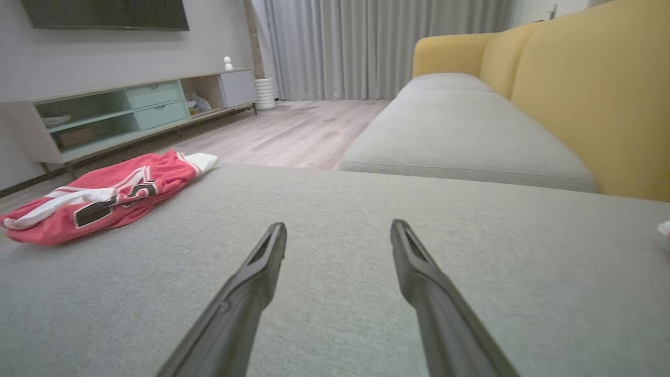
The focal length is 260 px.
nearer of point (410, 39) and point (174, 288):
point (174, 288)
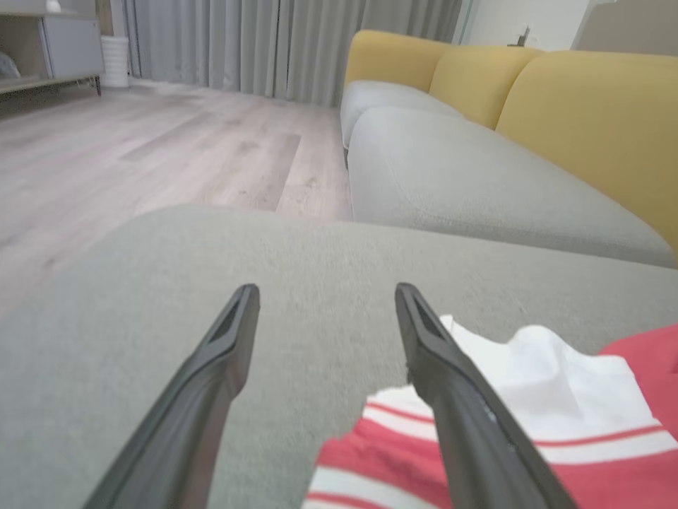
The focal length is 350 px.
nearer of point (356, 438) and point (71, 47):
point (356, 438)
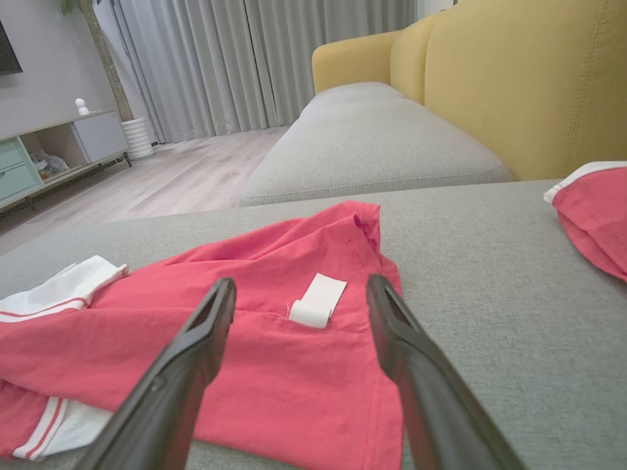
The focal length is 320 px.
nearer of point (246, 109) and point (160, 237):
point (160, 237)
